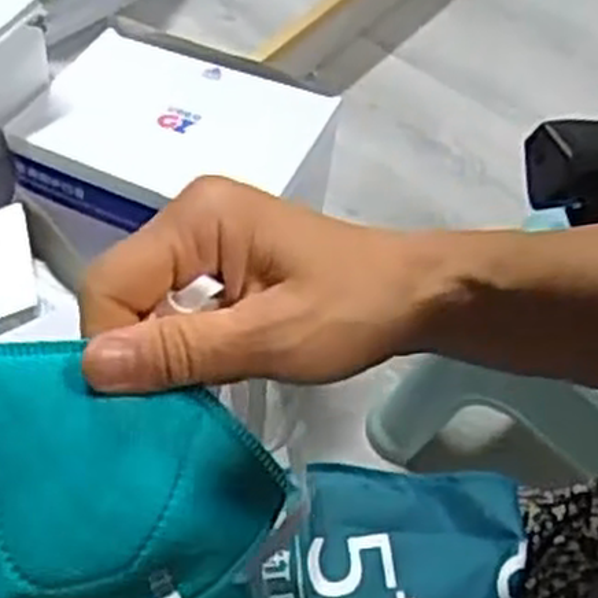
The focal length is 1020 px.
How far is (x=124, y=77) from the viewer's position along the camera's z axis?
3.125ft

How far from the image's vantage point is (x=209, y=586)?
0.332 metres

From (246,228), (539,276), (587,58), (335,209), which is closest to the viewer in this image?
(246,228)

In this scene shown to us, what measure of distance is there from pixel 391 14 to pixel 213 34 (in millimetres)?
311

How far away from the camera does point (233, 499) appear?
33.3 cm

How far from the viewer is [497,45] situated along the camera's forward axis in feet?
5.180

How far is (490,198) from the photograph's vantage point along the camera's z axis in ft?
4.472

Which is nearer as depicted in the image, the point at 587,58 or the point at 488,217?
the point at 488,217

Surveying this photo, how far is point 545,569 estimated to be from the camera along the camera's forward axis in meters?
0.499

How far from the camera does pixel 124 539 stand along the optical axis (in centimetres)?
31.3

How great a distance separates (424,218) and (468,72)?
327 millimetres

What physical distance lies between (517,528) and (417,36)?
112.0 centimetres

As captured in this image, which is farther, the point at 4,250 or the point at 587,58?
the point at 587,58

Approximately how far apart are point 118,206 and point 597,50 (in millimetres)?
1041

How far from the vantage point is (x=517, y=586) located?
1.623 ft

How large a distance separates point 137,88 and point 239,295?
663mm

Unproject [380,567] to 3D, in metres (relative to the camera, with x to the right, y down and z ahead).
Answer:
(0.041, 0.136, 0.518)

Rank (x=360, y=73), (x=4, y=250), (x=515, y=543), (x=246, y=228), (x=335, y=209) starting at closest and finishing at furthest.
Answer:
1. (x=246, y=228)
2. (x=515, y=543)
3. (x=4, y=250)
4. (x=335, y=209)
5. (x=360, y=73)

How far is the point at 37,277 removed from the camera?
841 mm

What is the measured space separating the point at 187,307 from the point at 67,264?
557mm

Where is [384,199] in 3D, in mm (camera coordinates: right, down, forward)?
(108, -126, 1315)

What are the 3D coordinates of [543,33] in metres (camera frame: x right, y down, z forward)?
(0.375, -0.408, 1.622)
